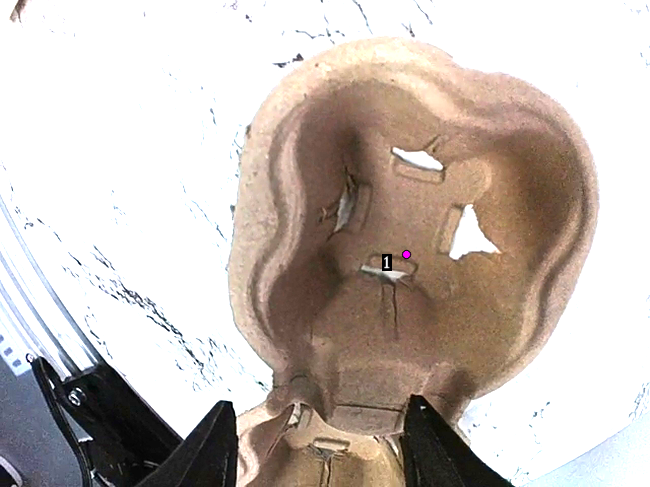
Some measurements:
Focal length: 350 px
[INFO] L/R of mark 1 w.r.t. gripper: right
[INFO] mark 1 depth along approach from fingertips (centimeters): 6
